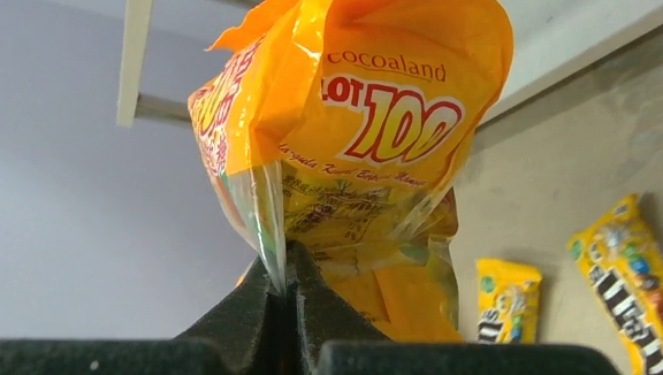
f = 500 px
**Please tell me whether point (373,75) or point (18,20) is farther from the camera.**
point (18,20)

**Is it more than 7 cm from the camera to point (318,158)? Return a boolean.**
true

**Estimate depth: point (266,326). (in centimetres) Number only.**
8.5

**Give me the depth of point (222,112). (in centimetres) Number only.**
12.0

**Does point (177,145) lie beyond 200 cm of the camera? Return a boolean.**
false

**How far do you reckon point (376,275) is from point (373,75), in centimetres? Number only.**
5.6

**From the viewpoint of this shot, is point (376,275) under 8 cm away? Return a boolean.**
false

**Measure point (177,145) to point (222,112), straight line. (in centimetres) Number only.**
74.1

